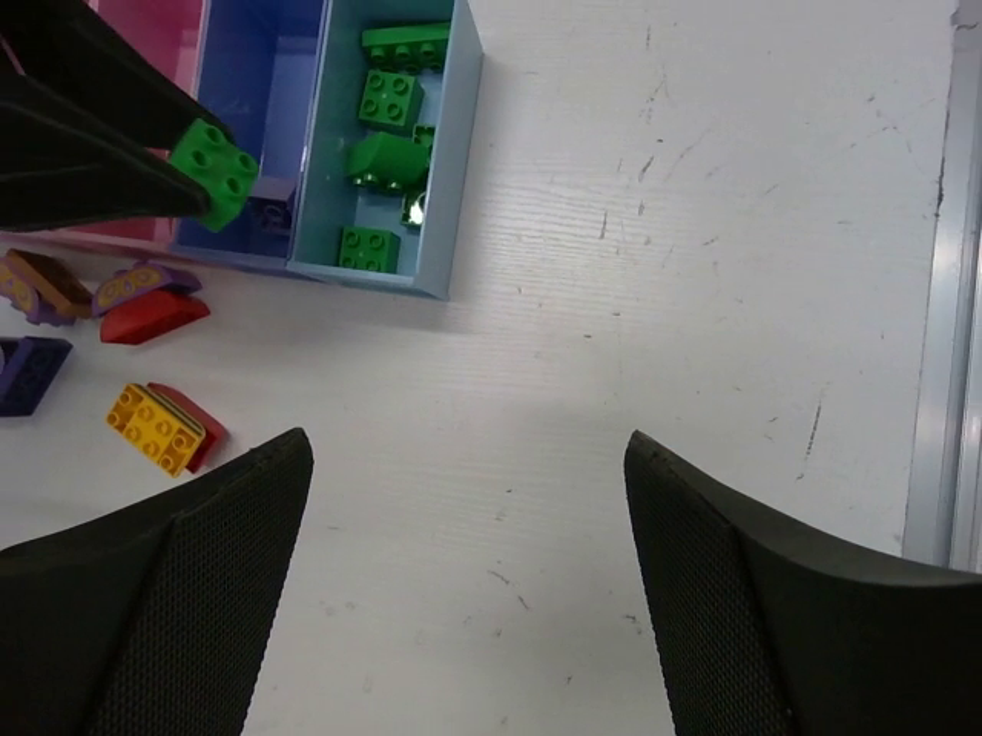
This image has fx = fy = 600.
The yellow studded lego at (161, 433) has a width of 3.2 cm.
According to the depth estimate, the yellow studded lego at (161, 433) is 38.1 cm from the camera.
